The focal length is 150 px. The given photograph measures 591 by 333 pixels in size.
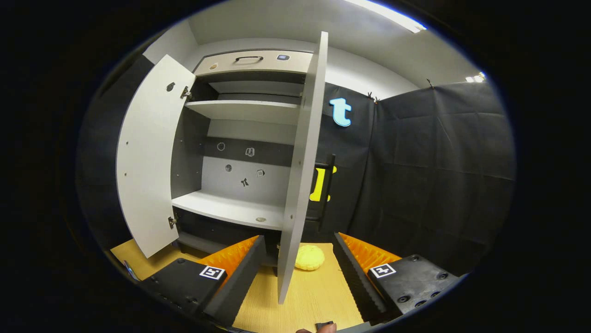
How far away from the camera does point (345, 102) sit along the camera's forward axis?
1053 millimetres

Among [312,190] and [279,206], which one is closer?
[279,206]

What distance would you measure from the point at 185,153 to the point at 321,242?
1.18 meters

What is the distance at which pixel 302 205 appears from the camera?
194 millimetres

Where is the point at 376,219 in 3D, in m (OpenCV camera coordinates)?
(0.583, 0.408, 0.897)

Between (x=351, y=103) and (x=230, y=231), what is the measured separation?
1.35 meters

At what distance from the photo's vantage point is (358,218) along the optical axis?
3.512 feet

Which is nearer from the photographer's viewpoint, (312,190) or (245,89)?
(245,89)

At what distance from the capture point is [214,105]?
0.45 meters

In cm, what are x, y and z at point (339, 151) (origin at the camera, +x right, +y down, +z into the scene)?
(32.5, -16.1, 106.3)

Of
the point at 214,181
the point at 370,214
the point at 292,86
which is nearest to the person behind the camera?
the point at 292,86

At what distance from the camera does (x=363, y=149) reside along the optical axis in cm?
109.8

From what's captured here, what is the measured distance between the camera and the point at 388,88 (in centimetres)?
134.4

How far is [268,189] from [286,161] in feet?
0.61

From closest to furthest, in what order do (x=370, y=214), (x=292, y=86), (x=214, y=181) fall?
1. (x=292, y=86)
2. (x=214, y=181)
3. (x=370, y=214)

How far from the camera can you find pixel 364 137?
1.10m

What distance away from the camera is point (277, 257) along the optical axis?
1.678 ft

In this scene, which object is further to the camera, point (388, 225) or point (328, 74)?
point (328, 74)

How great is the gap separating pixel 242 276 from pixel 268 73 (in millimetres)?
618

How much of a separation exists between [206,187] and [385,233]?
1.16 m

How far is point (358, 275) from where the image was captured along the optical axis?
6.6 cm

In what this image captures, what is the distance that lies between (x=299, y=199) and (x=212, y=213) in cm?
41.4

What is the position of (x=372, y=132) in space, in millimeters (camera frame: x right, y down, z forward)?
(652, -357, 1102)
